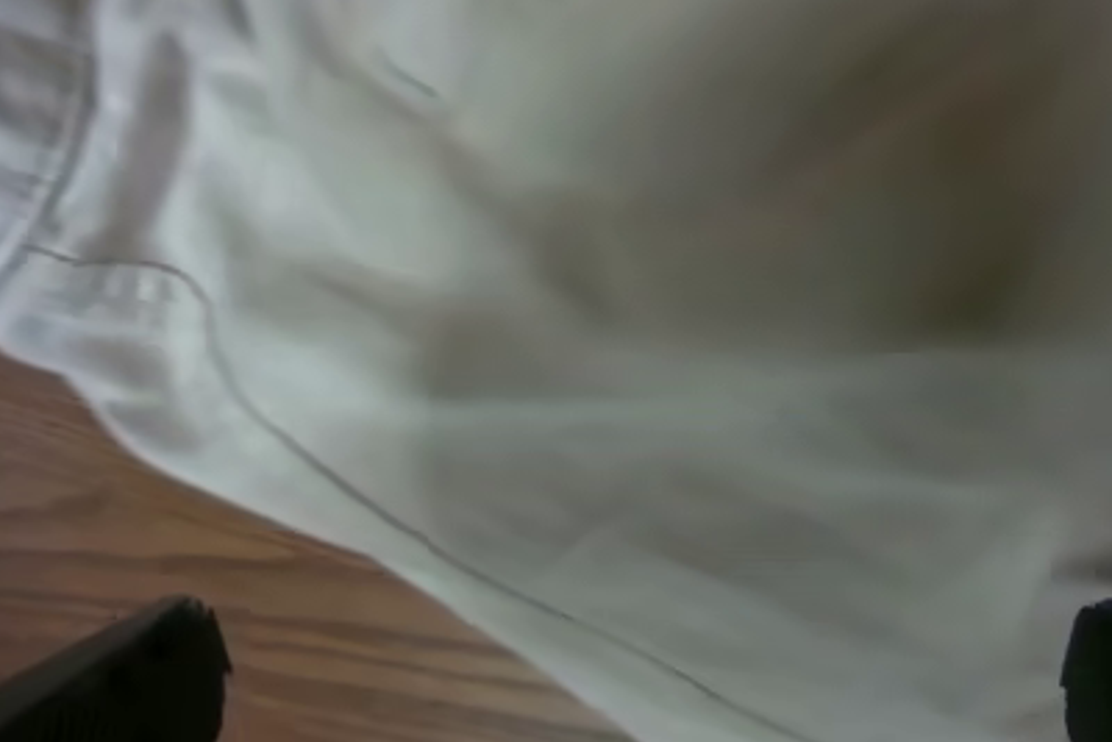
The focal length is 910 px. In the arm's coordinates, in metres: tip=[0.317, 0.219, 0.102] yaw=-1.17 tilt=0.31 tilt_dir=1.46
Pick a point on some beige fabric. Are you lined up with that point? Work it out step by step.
Beige fabric: at (802, 234)
Going straight down, the gripper lands at: (779, 345)
Offset right in the image ≈ 0.004 m
Offset up in the image ≈ 0.024 m
Image right, in the arm's axes = (cos(yaw), sin(yaw)) = (cos(-1.17), sin(-1.17)) = (0.390, -0.921)
Image up, in the arm's axes = (-sin(yaw), cos(yaw)) = (0.921, 0.390)
Move = offset right × image right + offset up × image up = 0.004 × (0.390, -0.921) + 0.024 × (0.921, 0.390) = (0.024, 0.006) m
New position = tip + move = (0.317, 0.219) + (0.024, 0.006) = (0.341, 0.225) m
Length of the move = √(0.024² + 0.006²) = 0.025 m
Lined up (within 0.02 m)? 0.025 ≥ 0.02, so no
